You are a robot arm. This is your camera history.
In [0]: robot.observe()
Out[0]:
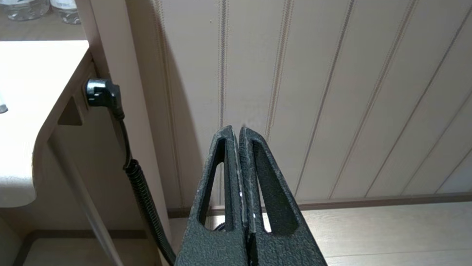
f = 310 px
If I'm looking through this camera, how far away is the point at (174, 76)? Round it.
About 83 cm from the camera.
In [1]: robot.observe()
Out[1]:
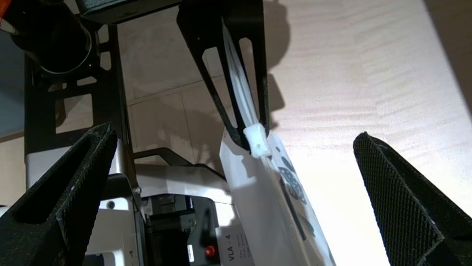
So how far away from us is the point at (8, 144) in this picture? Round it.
It's 124 cm away.
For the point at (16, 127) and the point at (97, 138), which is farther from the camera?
The point at (16, 127) is further.
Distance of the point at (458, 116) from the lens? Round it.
Around 31 cm.
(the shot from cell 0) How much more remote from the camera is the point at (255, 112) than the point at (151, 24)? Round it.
Around 27 cm deeper.
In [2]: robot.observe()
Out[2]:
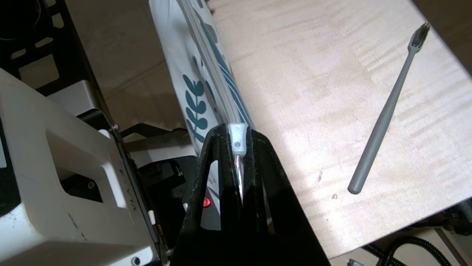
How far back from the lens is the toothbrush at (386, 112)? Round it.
That's 30 cm.
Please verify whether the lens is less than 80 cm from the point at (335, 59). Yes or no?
yes
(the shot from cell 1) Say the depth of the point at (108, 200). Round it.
40 cm.
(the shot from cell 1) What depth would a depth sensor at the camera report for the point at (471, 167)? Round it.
The camera is 29 cm from the point at (471, 167).
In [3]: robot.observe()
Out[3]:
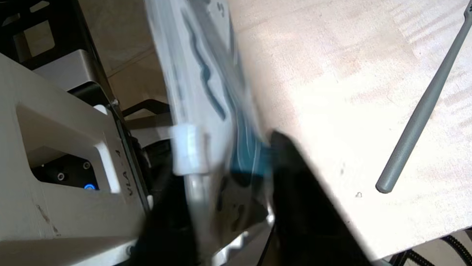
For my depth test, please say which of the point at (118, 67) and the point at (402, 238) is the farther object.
The point at (118, 67) is farther.
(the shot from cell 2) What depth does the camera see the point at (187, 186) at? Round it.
Close to 86 cm.
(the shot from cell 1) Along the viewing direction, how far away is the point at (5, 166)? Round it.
Somewhere near 121 cm.
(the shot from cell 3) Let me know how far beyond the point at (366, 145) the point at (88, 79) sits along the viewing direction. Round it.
About 15 cm.
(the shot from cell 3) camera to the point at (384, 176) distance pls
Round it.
24 cm, roughly.
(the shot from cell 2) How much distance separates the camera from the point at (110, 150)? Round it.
Estimated at 40 cm.
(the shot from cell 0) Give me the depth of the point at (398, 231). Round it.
Close to 149 cm.
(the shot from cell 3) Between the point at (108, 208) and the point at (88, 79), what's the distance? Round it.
~19 cm
